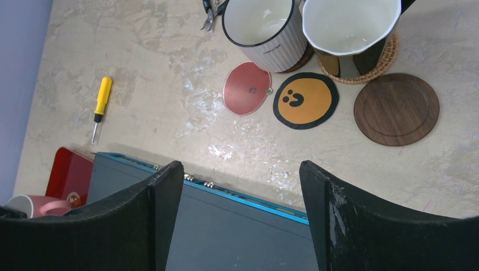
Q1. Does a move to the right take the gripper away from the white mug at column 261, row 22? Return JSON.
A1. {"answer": false}

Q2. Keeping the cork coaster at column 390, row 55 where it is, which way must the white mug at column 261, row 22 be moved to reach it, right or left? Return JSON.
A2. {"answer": "right"}

